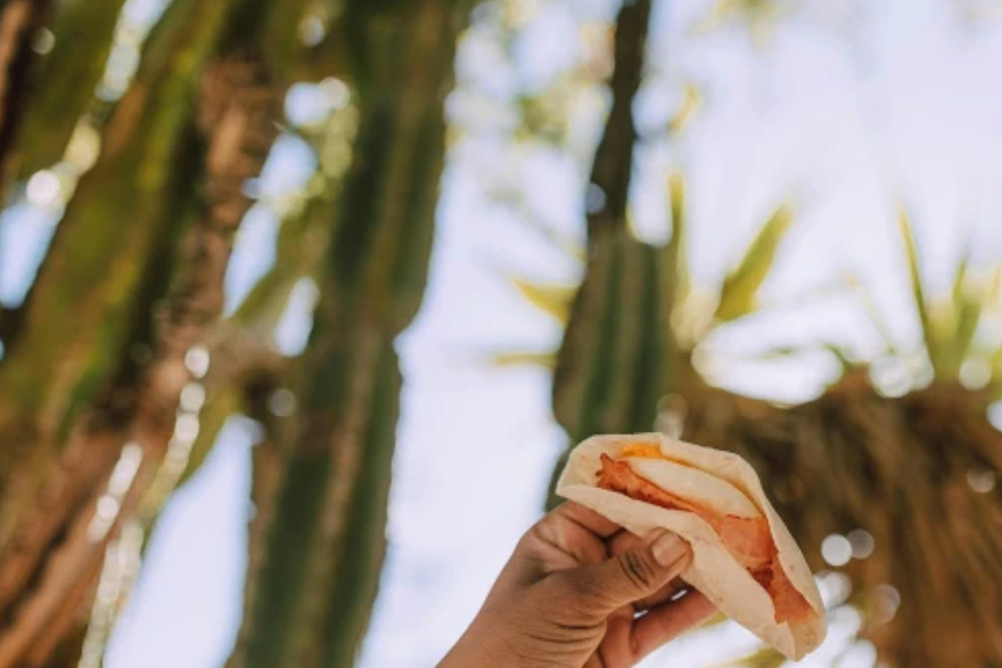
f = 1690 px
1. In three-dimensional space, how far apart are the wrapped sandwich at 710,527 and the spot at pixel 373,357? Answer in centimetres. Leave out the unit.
40.9
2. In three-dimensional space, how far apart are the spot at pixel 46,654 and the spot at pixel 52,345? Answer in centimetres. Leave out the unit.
21.2
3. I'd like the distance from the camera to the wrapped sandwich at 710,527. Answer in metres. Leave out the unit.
0.727
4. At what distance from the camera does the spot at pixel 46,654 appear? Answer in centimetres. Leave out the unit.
99.8
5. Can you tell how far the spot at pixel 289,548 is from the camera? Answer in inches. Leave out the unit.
38.4
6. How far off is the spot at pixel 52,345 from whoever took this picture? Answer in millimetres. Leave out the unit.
1086
